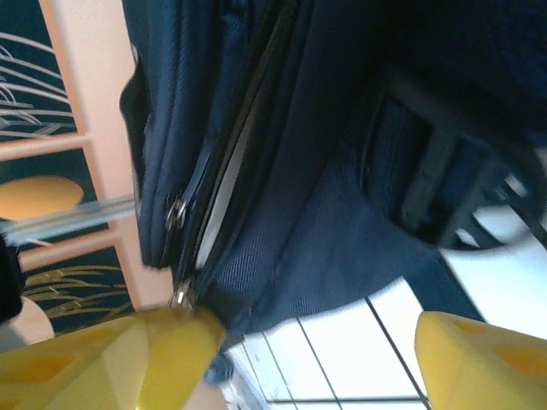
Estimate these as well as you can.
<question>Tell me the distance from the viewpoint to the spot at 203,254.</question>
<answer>13.0 cm</answer>
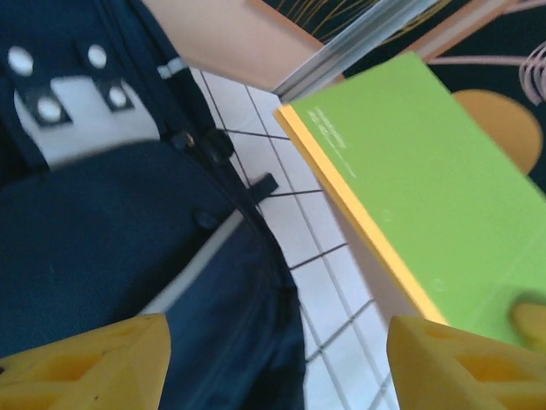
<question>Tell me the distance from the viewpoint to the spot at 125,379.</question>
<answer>6.8 cm</answer>
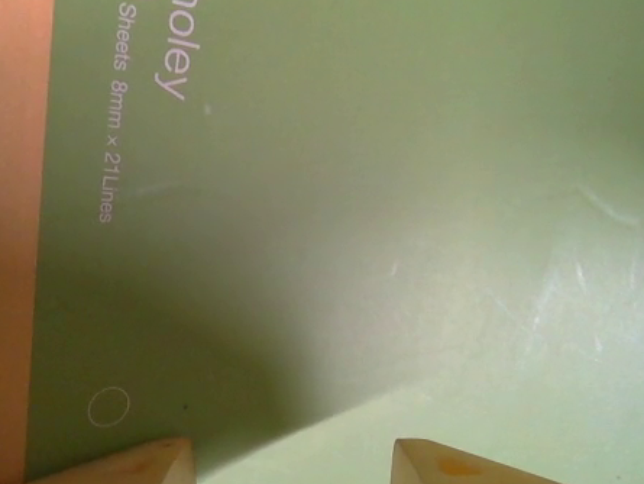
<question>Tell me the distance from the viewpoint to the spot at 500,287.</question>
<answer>12.0 cm</answer>
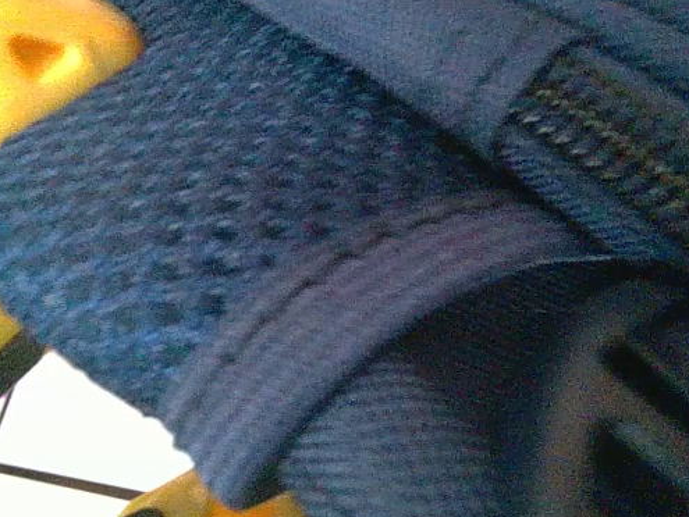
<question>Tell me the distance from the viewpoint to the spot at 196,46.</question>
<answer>6.4 cm</answer>
